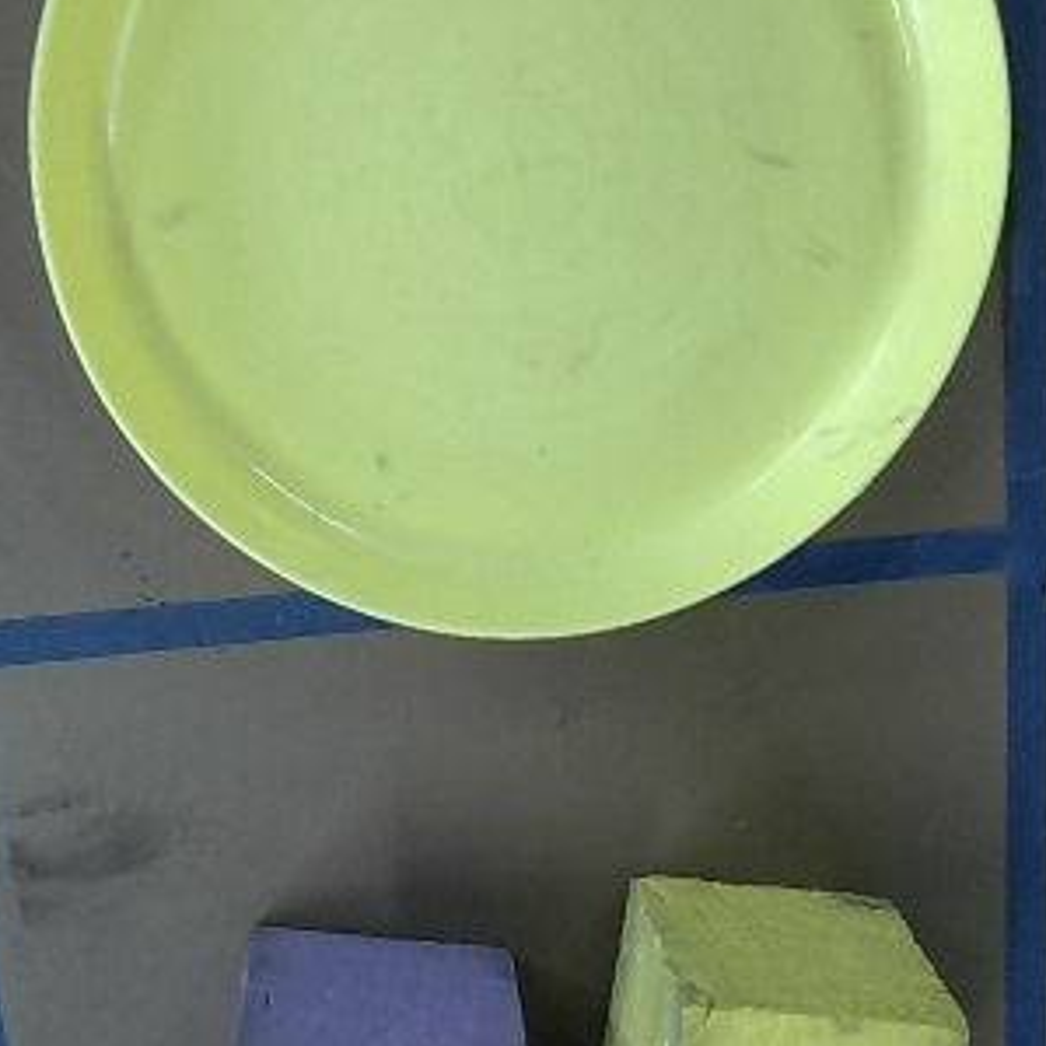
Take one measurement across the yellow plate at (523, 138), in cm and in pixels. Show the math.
Physical size ≈ 18.5 cm
Opposite edges: (36, 204), (998, 204)
Size in the image = 998 - 36 = 962 px
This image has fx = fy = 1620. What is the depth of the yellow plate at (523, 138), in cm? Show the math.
Distance from the camera = focal length · physical size / size in the image = 1620 · 18.5 / 962 = 31.2 cm
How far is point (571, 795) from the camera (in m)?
0.358
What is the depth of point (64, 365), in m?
0.329
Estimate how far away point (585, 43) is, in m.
0.318
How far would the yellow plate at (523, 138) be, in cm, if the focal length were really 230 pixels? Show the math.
Distance from the camera = focal length · physical size / size in the image = 230 · 18.5 / 962 = 4.4 cm
